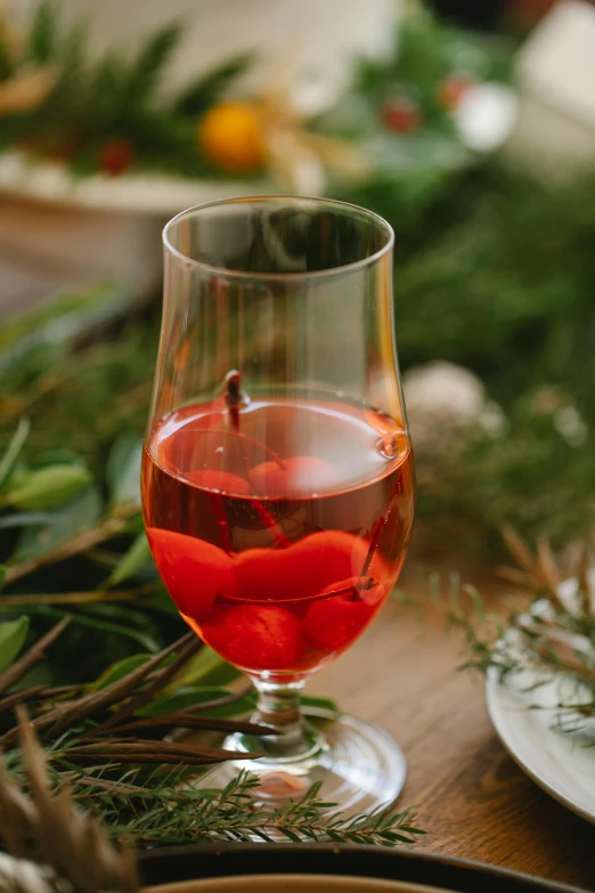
(1) the depth at the surface at (462, 497)?
Solution: Looks like 66.2 centimetres.
(2) Measure the straight-line distance from the wine glass located at (284, 465) to the surface at (462, 497).
Solution: About 21.3 centimetres apart.
(3) how far is it the glass foot located at (331, 764) to the red drink located at (277, 526)
Solution: approx 9.5 centimetres
(4) Report the point-to-point distance between the glass rim located at (278, 276) and the surface at (314, 651).
Solution: Looks like 11.4 centimetres.
(5) Could you tell me how far apart the surface at (98, 543) and the surface at (523, 733) really are?
Solution: About 16.4 centimetres.
(6) Distance of the red drink from camera < 90 centimetres?
Solution: Yes.
